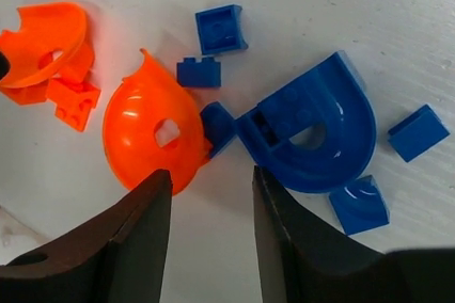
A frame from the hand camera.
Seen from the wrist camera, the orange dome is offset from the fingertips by 22 millimeters left.
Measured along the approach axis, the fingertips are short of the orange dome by 19 millimeters.
